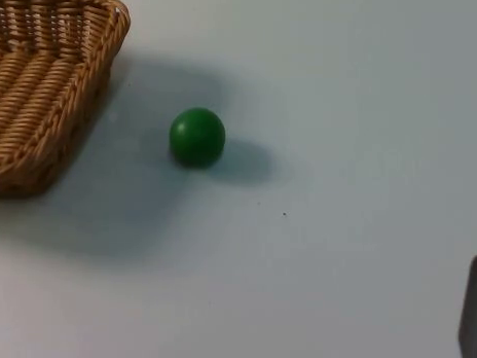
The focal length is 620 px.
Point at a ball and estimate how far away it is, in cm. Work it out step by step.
Pixel: (197, 138)
Edge pixels: (197, 107), (197, 168)
Apparent span = 168 - 107 = 61 px
Physical span ≈ 4.7 cm
Depth = focal length · physical span / apparent span = 620 · 4.7 / 61 = 47.8 cm
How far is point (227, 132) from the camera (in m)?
0.521
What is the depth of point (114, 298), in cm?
42.2
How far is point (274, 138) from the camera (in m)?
0.515
